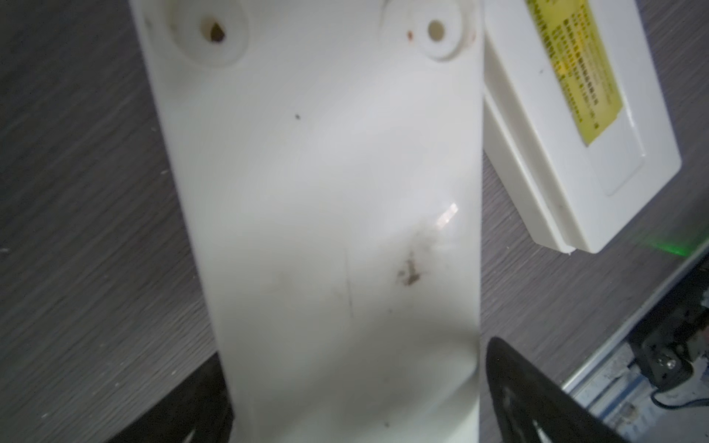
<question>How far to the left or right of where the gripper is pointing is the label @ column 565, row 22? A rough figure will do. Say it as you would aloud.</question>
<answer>Right eight centimetres.</answer>
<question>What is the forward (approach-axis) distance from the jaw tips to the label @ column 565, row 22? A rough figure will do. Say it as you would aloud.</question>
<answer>Six centimetres.</answer>
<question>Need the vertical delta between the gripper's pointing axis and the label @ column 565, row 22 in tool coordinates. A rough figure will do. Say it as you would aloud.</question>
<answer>Up eleven centimetres.</answer>
